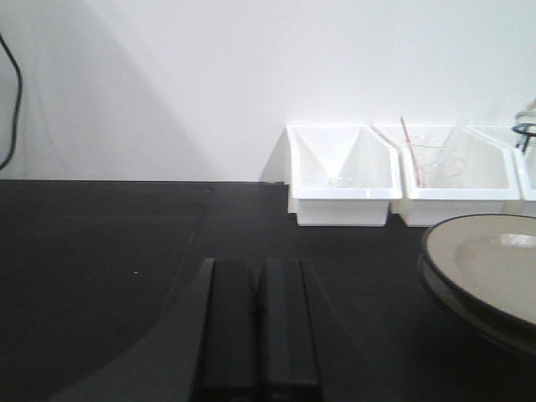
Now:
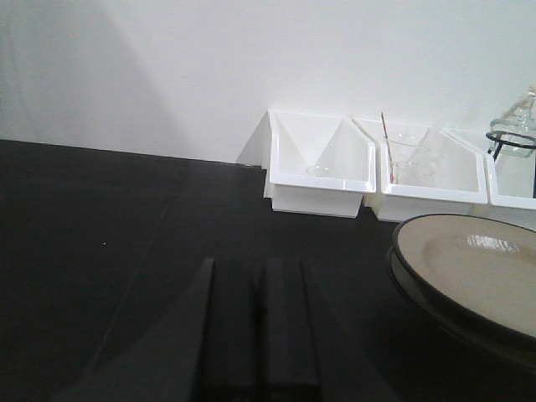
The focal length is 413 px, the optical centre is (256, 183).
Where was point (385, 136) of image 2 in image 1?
[407, 141]
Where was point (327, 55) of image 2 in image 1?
[339, 66]
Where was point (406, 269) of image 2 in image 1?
[438, 275]
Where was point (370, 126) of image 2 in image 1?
[390, 131]
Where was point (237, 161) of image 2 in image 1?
[259, 179]
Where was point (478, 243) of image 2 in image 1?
[513, 242]
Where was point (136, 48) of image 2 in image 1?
[153, 80]
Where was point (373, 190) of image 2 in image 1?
[400, 196]
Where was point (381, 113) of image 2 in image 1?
[400, 117]
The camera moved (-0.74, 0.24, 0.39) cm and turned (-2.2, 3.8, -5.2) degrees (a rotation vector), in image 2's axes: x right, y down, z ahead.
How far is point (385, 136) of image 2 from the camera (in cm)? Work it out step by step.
In image 1: (407, 141)
Lens distortion: small
Without the rotation = (407, 141) rotated by (2.2, -3.8, 5.2) degrees = (381, 138)
Shift in x = 381 - 385 = -4 px, too small to triangulate
Depth: about 76.5 cm
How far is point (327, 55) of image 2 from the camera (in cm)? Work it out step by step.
In image 1: (339, 66)
Lens distortion: small
Without the rotation = (339, 66) rotated by (2.2, -3.8, 5.2) degrees = (323, 57)
Shift in x = 323 - 327 = -4 px, too small to triangulate
Depth: about 74.5 cm
